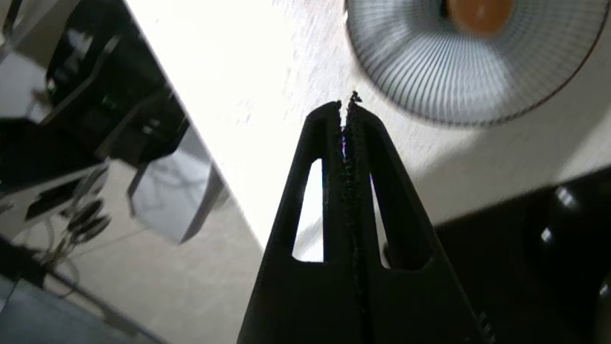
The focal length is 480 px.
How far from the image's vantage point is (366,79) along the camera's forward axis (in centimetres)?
38.6

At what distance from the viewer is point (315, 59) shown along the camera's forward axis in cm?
38.2

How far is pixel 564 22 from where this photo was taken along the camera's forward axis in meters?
0.340

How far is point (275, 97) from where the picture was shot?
397 mm

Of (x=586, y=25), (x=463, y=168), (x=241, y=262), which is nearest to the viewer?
(x=586, y=25)

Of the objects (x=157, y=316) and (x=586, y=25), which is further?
(x=157, y=316)

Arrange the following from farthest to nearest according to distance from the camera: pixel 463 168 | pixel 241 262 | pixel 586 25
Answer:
pixel 241 262 → pixel 463 168 → pixel 586 25

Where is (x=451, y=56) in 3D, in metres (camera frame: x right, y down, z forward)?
(0.110, -0.087, 0.359)

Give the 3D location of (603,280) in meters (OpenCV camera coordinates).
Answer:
(0.258, 0.094, 0.422)

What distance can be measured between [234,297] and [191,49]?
1282 millimetres

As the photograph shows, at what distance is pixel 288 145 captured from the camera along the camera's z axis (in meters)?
0.410

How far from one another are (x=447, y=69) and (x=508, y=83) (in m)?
0.045

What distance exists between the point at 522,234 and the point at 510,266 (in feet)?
0.105

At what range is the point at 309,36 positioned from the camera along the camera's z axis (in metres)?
0.376

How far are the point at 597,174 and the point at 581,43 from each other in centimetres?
12.0

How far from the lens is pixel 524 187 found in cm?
40.9

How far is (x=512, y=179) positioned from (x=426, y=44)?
14.2 cm

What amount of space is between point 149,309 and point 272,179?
1.381 m

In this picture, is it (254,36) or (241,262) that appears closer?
(254,36)

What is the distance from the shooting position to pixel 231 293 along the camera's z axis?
5.086 ft

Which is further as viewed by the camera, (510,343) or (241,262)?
(241,262)

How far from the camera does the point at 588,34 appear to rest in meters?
0.334

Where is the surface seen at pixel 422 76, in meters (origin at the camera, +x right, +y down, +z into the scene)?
(0.088, -0.072, 0.359)
